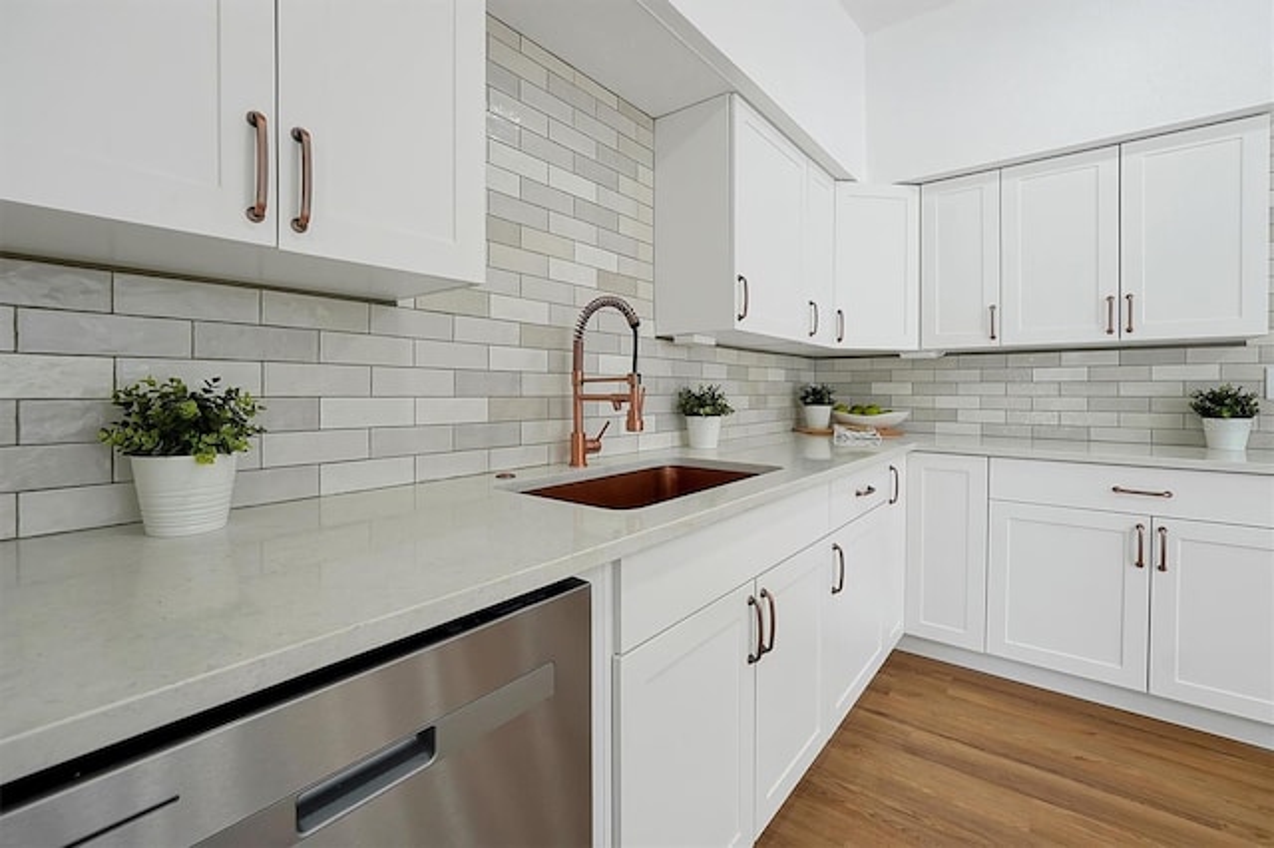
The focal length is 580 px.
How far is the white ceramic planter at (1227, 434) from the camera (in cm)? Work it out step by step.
Edges: (1201, 421), (1254, 422)
Actual span: about 19.7 cm
Apparent span = sqrt((1254 - 1201)^2 + (422 - 421)^2) = 53 px
Depth = focal length * actual span / apparent span = 580 * 19.7 / 53 = 215.6 cm
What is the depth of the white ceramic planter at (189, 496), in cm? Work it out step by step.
Edges: (133, 483), (234, 483)
Actual span: about 15.3 cm
Apparent span = 234 - 133 = 101 px
Depth = focal length * actual span / apparent span = 580 * 15.3 / 101 = 87.9 cm
